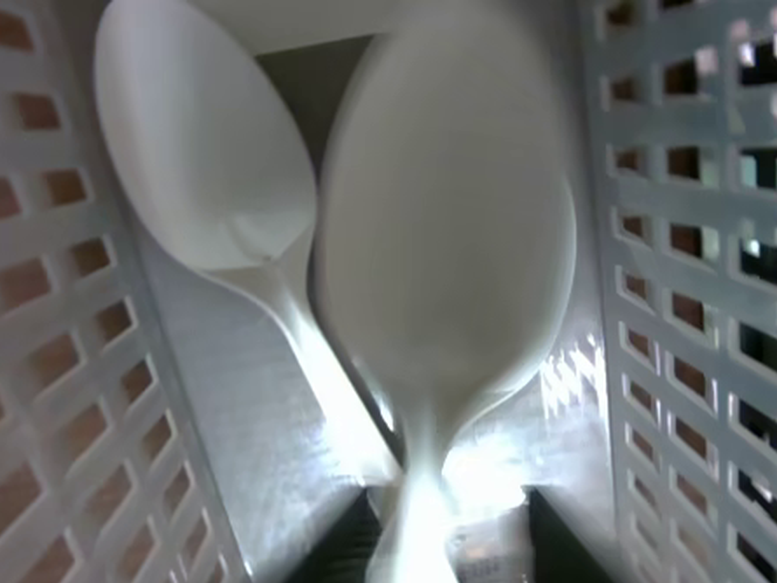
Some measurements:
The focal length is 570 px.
The approach-axis offset between the TCP and the spoon at (447, 229) is 2.0 in.
You point straight at the spoon at (447, 229) after moving 0.1 in to the right and 1.3 in up.
